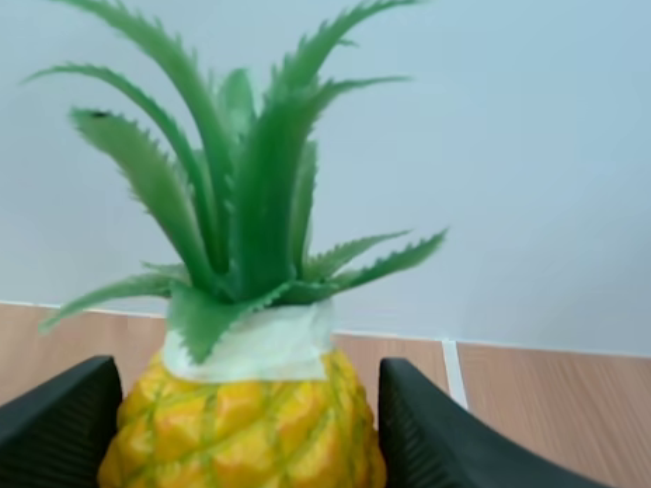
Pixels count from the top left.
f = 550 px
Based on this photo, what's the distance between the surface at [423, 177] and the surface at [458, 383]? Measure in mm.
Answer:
Roughly 186 millimeters in a straight line.
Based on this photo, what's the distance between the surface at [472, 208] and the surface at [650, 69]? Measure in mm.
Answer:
Roughly 126 millimeters in a straight line.
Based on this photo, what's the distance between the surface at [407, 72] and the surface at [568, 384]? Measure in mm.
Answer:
Roughly 302 millimeters in a straight line.
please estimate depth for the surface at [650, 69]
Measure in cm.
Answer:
28.9 centimeters, roughly.
